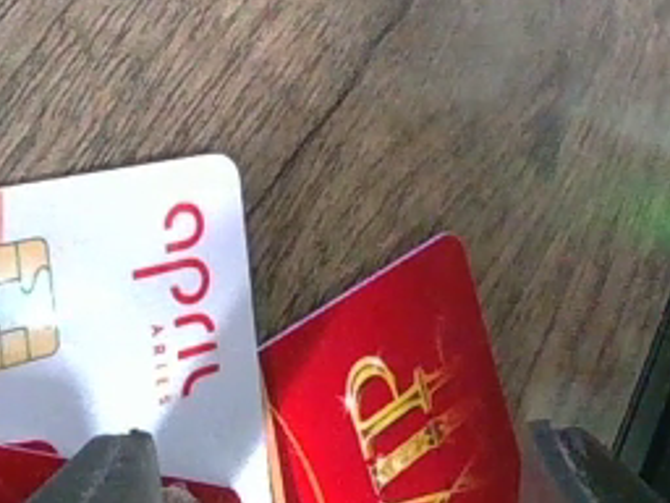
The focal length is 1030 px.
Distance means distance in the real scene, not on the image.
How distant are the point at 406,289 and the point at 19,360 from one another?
52mm

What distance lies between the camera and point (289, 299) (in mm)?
118

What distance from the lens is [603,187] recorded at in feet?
0.52

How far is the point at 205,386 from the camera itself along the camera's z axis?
11.0cm

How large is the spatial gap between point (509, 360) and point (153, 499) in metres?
0.06

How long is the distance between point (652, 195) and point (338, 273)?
0.232 ft

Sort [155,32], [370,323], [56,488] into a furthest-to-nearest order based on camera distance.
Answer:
[370,323]
[155,32]
[56,488]

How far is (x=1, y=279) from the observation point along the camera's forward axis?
0.09m

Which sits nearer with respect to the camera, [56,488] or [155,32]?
[56,488]

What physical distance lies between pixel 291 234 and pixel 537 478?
1.56 inches

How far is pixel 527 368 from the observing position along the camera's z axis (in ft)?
0.49

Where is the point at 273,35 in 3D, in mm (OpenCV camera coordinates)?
(-7, -24, 113)

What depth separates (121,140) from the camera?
10.2 cm

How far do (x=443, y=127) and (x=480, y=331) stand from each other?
0.03m

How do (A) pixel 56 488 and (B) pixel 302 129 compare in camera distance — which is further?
(B) pixel 302 129

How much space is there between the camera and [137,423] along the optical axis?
10.5 cm

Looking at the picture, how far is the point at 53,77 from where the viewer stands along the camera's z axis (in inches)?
3.78

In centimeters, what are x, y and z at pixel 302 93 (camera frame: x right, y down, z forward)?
(-0.4, -1.8, 11.7)

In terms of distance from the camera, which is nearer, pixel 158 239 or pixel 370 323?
pixel 158 239

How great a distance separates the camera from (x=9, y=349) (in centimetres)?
9.5

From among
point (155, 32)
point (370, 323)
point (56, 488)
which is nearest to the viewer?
point (56, 488)

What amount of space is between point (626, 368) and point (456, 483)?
43 millimetres

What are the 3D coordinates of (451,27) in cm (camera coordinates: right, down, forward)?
(1.5, -3.0, 13.3)
